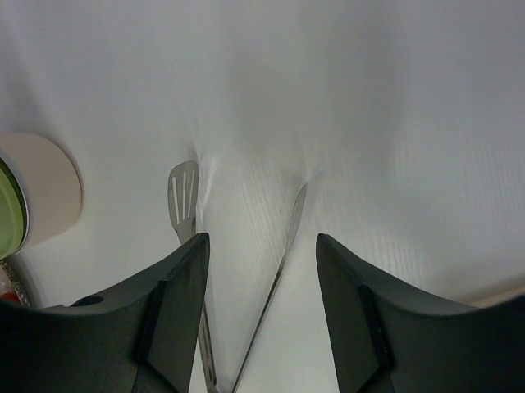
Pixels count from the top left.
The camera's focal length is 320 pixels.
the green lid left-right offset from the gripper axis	Left 21.1 centimeters.
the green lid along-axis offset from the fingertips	8.3 centimeters.
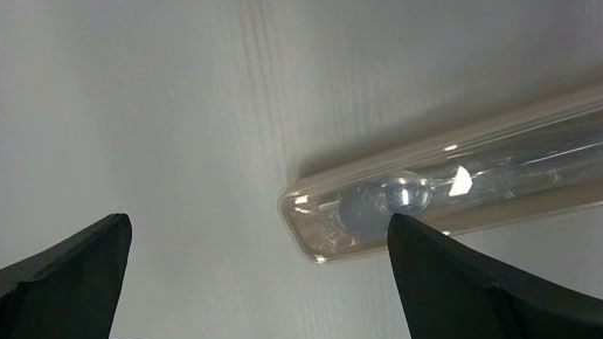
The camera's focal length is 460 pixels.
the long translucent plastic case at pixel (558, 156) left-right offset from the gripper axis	Right 13.4 centimeters.
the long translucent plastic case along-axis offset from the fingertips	5.1 centimeters.
